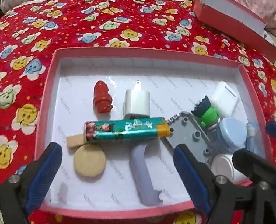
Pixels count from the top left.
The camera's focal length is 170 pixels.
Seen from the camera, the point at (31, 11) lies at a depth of 31.4 centimeters.
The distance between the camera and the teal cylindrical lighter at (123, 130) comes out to 14.6 centimeters.
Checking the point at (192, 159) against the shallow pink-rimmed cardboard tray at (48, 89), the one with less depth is the point at (192, 159).
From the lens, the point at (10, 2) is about 42.0 centimeters away.
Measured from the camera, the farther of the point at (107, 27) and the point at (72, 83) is the point at (107, 27).
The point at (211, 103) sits 19.4 centimeters from the camera.
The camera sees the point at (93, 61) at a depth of 19.0 centimeters.
